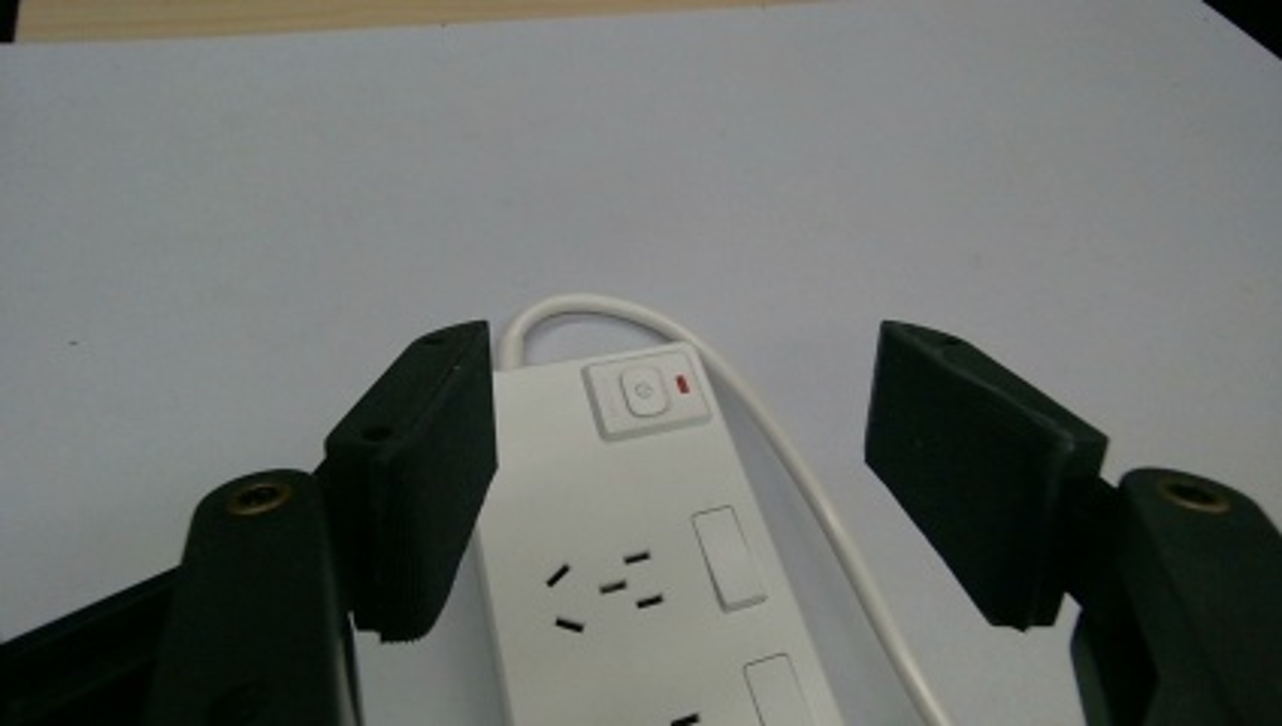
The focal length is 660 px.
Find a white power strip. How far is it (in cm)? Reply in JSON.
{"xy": [651, 636], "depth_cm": 17.7}
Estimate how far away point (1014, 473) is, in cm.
7.8
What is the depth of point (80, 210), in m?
0.250
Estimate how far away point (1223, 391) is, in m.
0.293
